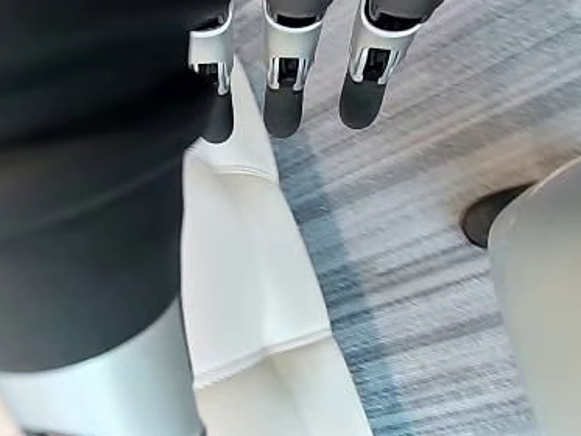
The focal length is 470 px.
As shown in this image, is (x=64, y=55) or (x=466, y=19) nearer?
(x=64, y=55)

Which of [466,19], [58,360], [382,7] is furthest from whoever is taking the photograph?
[466,19]

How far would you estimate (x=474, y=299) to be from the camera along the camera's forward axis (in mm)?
591

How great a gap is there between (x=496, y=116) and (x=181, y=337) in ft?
1.851

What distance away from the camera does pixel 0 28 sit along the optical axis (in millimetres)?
42

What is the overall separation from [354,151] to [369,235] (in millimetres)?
114

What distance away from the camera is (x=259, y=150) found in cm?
63.6

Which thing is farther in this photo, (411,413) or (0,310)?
(411,413)

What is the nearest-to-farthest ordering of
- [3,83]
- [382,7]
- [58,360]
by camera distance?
[3,83] < [58,360] < [382,7]

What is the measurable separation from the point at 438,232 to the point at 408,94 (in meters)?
0.178

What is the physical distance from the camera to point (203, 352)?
392mm

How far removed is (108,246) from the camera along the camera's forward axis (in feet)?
0.201

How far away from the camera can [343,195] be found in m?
0.647

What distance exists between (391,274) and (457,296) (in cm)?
8.0

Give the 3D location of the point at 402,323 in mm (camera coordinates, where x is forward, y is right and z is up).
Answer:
(626, 141, -132)

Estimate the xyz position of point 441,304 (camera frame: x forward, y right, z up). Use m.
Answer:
(0.606, 0.184, -0.104)

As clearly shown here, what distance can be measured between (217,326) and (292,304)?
5.63 inches

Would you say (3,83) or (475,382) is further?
(475,382)

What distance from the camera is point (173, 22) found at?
5.6 cm

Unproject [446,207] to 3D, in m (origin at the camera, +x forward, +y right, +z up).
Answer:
(0.595, 0.190, 0.014)

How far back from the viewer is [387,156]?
617mm

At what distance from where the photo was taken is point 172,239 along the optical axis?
0.071 meters

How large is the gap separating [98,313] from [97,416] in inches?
0.75
